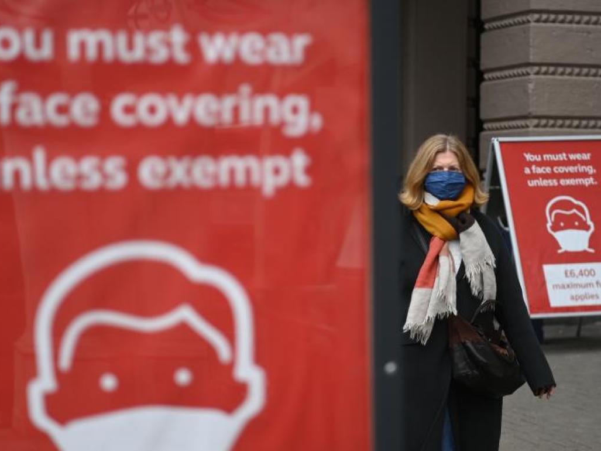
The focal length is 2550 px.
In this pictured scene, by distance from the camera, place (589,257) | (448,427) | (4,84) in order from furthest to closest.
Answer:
(589,257) → (448,427) → (4,84)

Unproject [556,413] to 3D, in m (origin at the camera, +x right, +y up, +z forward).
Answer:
(1.60, -1.18, 16.01)

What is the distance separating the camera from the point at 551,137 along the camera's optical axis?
67.8ft

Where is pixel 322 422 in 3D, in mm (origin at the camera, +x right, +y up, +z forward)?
(40, -352, 4559)

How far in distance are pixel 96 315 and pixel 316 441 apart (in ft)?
1.60

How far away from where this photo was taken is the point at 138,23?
14.3 feet

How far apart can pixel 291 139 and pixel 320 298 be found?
29cm

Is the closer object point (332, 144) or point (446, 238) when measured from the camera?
point (332, 144)

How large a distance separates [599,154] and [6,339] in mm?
16941

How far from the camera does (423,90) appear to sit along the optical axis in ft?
92.8

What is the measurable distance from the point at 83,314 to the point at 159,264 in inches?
6.5

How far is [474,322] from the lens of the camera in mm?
9578

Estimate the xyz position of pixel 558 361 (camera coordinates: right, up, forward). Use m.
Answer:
(2.05, -1.08, 20.26)

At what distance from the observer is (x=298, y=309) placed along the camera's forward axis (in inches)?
177

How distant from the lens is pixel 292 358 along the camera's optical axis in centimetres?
449

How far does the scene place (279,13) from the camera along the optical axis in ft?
14.7

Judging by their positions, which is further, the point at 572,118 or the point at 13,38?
the point at 572,118

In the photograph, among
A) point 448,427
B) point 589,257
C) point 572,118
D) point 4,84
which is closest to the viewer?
point 4,84

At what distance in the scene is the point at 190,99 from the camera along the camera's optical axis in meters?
4.38

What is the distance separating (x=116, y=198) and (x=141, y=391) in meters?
0.34

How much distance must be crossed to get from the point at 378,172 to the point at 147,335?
0.51 metres

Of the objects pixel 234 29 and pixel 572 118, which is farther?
pixel 572 118

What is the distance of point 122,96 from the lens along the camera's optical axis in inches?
171
